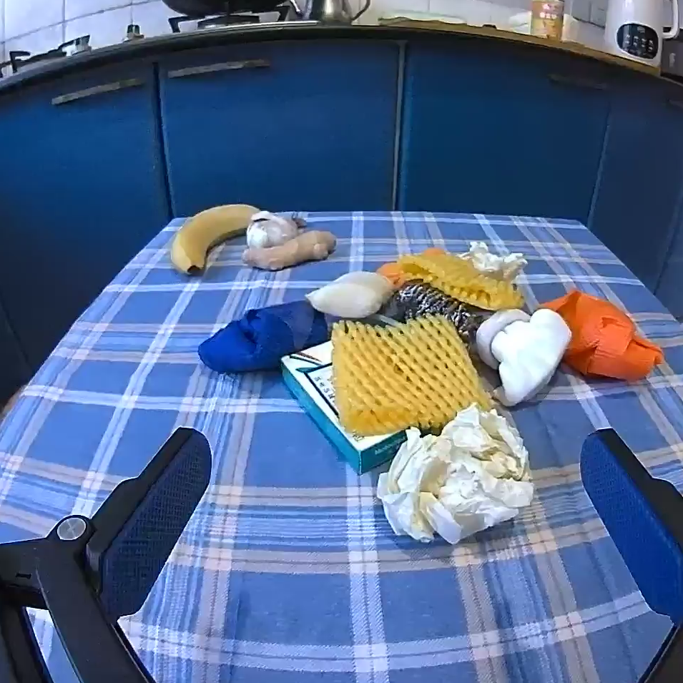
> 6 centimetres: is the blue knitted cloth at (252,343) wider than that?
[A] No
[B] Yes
A
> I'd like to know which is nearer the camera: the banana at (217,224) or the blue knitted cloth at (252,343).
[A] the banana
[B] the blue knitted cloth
B
